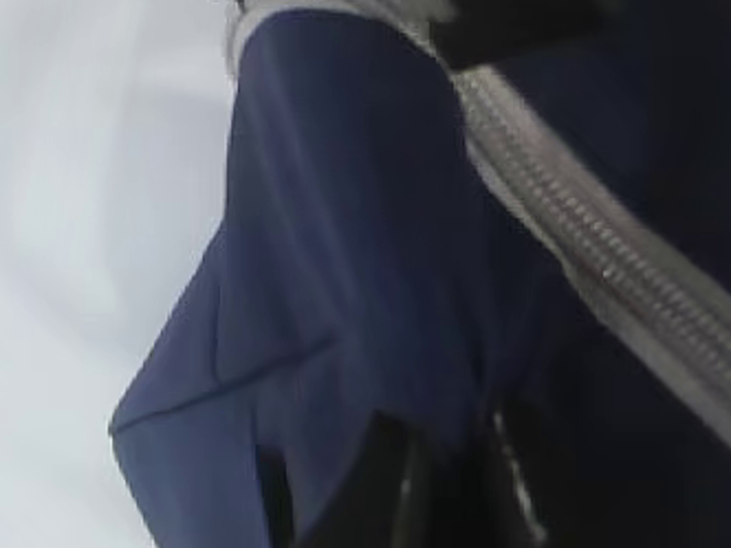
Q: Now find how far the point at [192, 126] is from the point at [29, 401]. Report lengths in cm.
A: My estimate is 9.7 cm.
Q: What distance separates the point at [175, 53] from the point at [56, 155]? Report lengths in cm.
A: It comes to 5.0 cm.
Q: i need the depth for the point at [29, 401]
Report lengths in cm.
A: Somewhere near 33.7 cm.
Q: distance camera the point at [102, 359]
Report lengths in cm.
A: Estimated at 33.6 cm.
